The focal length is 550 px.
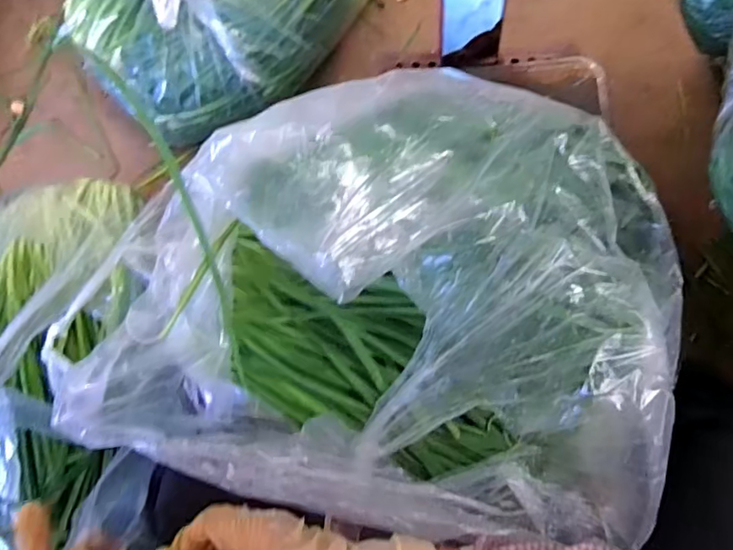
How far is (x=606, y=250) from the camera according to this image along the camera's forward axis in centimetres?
40.8

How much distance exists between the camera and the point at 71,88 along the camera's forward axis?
0.959 m

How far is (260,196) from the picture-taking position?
427 millimetres

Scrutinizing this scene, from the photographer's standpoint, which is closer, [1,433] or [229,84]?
[1,433]

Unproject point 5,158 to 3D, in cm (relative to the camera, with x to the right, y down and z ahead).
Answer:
(-61.7, -20.2, 98.0)

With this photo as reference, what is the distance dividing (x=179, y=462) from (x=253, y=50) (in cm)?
55.1

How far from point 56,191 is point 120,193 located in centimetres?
6.3

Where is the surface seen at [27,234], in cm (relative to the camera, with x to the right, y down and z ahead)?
(-35.4, -4.4, 60.0)

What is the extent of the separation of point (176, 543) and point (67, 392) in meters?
0.155

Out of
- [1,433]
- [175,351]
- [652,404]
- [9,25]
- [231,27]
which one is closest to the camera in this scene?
[652,404]

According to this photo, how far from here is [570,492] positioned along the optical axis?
1.449 ft

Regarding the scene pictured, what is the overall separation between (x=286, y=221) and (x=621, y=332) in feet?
0.837

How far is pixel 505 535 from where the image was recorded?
15.89 inches

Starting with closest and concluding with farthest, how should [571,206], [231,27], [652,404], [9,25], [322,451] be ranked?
[652,404] → [571,206] → [322,451] → [231,27] → [9,25]

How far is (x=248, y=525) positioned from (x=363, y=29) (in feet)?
2.501

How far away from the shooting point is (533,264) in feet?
1.253

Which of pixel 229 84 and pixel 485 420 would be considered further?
pixel 229 84

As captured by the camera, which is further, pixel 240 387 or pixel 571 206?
pixel 240 387

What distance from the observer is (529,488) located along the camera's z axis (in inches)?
16.97

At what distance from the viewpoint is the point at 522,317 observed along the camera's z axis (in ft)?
1.287

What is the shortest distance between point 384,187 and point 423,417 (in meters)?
0.192

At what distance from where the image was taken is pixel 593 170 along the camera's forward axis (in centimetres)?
40.9

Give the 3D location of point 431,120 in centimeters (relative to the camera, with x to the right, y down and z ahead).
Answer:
(5.2, -12.1, 42.1)
